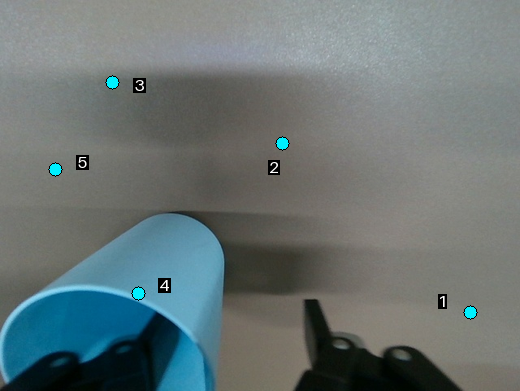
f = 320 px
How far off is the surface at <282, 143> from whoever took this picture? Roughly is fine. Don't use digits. seventeen centimetres
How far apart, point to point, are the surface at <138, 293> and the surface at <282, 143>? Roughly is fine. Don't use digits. ten centimetres
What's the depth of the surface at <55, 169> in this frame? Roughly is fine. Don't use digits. eighteen centimetres
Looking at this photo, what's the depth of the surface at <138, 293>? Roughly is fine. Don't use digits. eleven centimetres
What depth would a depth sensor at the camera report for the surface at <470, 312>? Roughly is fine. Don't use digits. twenty centimetres
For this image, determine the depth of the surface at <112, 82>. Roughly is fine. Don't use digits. sixteen centimetres
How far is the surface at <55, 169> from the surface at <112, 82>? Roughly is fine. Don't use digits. six centimetres
